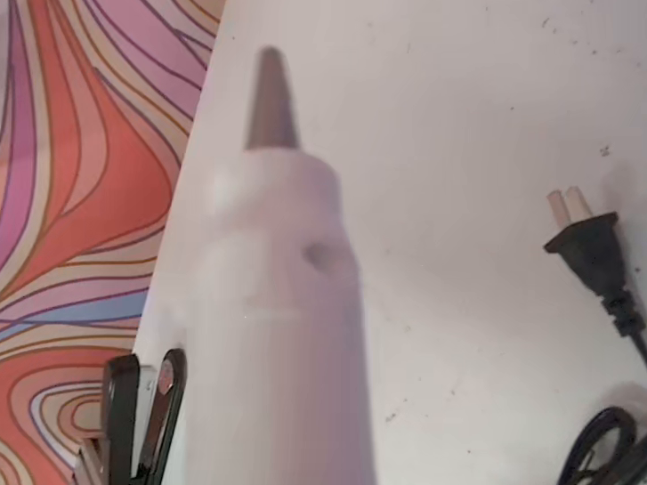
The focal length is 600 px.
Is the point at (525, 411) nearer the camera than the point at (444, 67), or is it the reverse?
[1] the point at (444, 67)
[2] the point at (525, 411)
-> 2
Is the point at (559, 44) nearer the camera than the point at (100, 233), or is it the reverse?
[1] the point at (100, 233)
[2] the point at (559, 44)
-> 2
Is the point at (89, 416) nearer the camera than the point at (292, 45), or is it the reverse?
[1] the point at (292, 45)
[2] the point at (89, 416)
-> 1
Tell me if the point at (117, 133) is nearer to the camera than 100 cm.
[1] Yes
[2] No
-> 1
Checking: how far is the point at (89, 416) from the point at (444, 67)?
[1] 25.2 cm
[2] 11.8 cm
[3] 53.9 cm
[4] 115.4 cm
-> 3
